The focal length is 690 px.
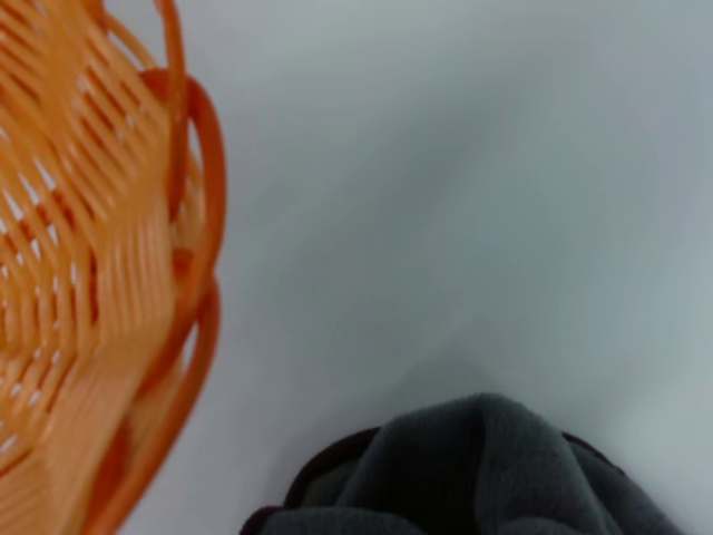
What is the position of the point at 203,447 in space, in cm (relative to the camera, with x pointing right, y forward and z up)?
(-5.0, 25.6, -6.9)

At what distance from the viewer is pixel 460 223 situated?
270mm

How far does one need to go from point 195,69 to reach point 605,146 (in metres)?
0.164

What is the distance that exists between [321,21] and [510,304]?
13.3cm

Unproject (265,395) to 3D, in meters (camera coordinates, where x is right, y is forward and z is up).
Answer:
(-0.027, 0.259, -0.050)

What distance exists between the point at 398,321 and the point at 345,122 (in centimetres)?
8.0

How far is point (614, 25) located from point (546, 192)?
2.95 inches

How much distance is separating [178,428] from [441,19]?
0.617 feet

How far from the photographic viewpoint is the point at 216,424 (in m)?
0.257

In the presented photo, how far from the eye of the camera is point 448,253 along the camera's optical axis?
26.9cm

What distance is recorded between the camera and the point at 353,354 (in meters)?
0.263

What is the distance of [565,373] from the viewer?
0.267m

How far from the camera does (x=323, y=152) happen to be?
26.9 centimetres

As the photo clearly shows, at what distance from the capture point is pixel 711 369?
271 millimetres

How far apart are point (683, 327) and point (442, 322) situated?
0.309 feet

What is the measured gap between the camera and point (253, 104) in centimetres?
26.8

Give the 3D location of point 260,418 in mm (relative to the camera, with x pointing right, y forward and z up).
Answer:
(-29, 259, -59)

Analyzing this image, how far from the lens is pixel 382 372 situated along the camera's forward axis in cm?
26.3
